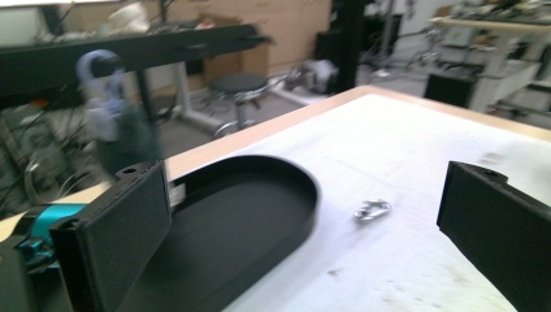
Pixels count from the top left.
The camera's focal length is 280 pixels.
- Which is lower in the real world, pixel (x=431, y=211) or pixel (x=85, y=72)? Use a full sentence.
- Of pixel (x=431, y=211) and pixel (x=85, y=72), pixel (x=431, y=211) is lower.
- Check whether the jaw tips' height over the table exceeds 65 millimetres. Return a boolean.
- True
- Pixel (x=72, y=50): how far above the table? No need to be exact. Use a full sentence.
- Relative to the table, the height of pixel (x=72, y=50) is 181 millimetres.
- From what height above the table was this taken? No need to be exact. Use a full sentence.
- The camera is 222 millimetres above the table.
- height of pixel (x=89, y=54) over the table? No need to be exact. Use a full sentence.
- Pixel (x=89, y=54) is 178 millimetres above the table.
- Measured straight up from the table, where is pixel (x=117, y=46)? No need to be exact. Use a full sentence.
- Measured up from the table, pixel (x=117, y=46) is at 181 millimetres.
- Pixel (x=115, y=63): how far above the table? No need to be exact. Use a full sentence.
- Pixel (x=115, y=63) is 170 millimetres above the table.
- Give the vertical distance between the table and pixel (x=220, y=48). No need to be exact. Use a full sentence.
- Relative to the table, the height of pixel (x=220, y=48) is 171 millimetres.
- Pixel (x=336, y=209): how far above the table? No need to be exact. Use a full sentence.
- Relative to the table, the height of pixel (x=336, y=209) is 0 millimetres.
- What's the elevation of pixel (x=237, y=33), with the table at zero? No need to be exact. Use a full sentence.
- Measured up from the table, pixel (x=237, y=33) is at 183 millimetres.
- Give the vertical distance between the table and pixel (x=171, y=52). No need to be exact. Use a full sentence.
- Pixel (x=171, y=52) is 172 millimetres above the table.
